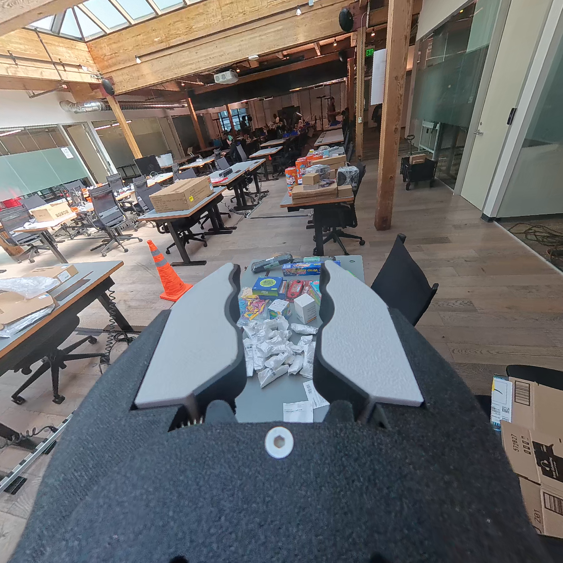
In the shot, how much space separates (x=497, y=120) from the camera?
9.465 feet

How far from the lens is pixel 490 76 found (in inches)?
118.81

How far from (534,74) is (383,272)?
2.917m

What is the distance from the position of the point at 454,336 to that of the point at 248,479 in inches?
85.42

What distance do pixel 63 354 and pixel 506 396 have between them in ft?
9.312

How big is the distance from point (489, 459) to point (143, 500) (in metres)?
0.069

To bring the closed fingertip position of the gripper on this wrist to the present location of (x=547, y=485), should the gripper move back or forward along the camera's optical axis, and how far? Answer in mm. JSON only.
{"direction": "forward", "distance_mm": 532}

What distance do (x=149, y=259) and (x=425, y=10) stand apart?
7.317m

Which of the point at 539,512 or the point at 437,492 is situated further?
the point at 539,512

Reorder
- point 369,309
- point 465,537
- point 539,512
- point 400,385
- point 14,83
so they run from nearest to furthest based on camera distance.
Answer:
point 465,537 → point 400,385 → point 369,309 → point 539,512 → point 14,83

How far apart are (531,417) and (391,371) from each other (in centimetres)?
114.9

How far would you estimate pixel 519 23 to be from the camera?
252.0 centimetres

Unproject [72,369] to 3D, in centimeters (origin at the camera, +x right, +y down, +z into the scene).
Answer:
(-185.7, 77.9, 210.2)

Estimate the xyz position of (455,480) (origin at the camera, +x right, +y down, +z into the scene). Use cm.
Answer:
(3.5, 4.0, 4.7)

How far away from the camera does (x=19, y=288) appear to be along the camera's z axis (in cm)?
145.2

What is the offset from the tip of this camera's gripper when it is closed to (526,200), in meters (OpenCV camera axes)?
(2.929, -0.962, 2.676)

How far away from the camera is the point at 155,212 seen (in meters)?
3.113

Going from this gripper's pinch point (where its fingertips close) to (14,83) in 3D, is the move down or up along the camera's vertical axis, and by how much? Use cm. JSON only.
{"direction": "up", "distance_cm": 412.5}

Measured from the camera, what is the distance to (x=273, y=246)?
3452mm

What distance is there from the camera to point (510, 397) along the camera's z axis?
0.835m

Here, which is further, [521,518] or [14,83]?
[14,83]

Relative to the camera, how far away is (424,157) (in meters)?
4.166

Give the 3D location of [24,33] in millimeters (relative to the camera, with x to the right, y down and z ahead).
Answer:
(-5072, -4887, 4662)

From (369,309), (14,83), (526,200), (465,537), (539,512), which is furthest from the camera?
(14,83)

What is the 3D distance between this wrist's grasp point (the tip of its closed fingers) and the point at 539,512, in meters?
1.081

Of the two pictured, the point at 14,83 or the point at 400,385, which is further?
the point at 14,83

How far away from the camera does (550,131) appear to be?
92.11 inches
